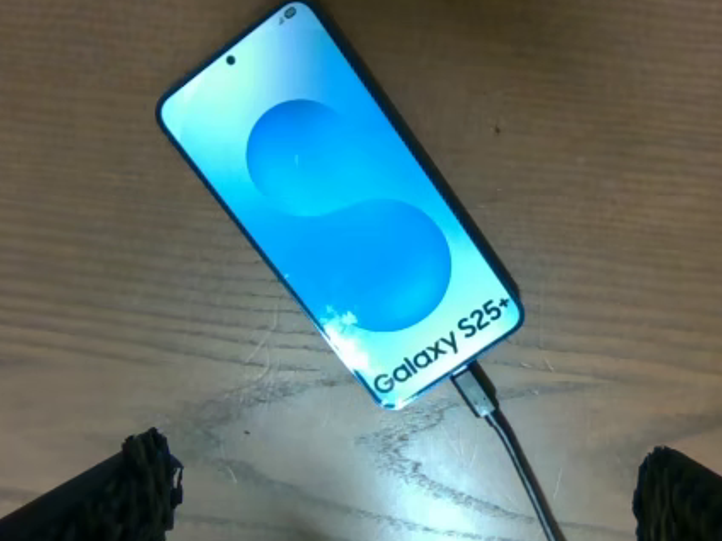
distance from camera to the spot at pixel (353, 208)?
about 222 millimetres
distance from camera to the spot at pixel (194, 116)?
about 218 millimetres
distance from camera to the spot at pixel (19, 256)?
about 241 millimetres
